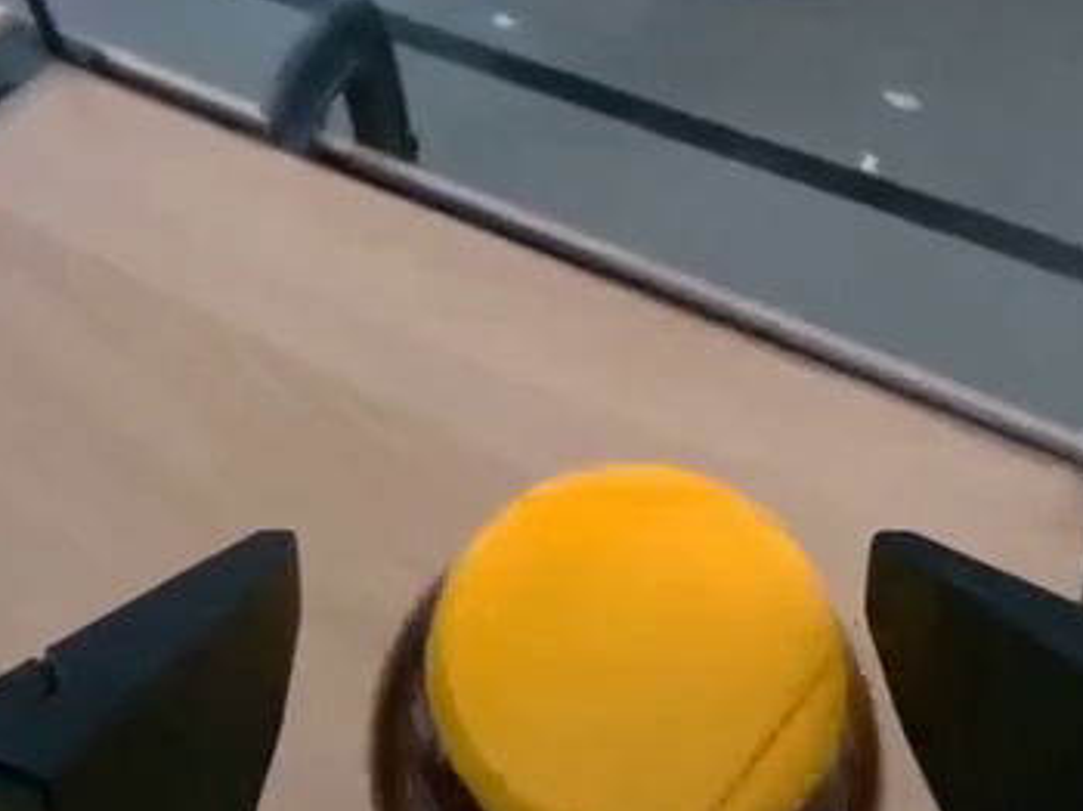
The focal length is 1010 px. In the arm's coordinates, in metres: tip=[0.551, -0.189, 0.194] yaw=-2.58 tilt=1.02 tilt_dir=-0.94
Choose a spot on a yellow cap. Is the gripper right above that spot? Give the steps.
Yellow cap: pixel (635, 654)
Where the gripper would land: (599, 606)
Error right in the image ≈ 0.003 m
Error up in the image ≈ -0.006 m
Image right, in the arm's axes = (cos(yaw), sin(yaw)) = (cos(-2.58), sin(-2.58)) = (-0.846, -0.533)
Image up, in the arm's axes = (-sin(yaw), cos(yaw)) = (0.533, -0.846)
Move = error right · image right + error up · image up = 0.003 · (-0.846, -0.533) + (-0.006) · (0.533, -0.846) = (-0.006, 0.003) m
Goal = tip + move = (0.551, -0.189) + (-0.006, 0.003) = (0.545, -0.186) m
Length of the move = √((-0.006)² + 0.003²) = 0.007 m
Lined up (within 0.02 m)? 0.007 < 0.02, so yes
